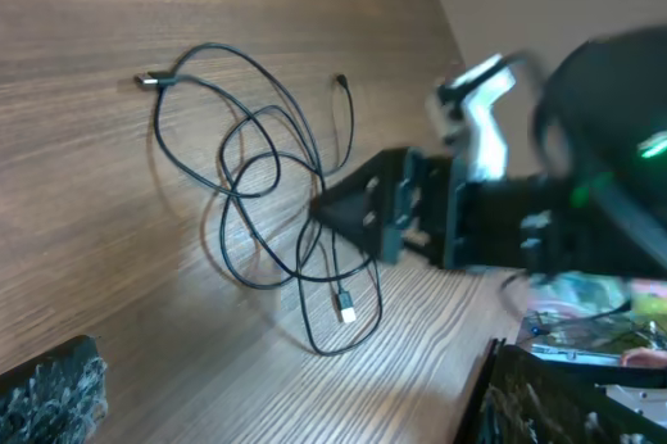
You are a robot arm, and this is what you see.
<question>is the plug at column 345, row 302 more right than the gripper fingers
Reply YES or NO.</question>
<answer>YES.</answer>
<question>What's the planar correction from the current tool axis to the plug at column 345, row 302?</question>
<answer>Right by 4.4 cm and down by 19.4 cm.</answer>
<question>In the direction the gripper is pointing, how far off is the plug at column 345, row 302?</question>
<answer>26.9 cm.</answer>
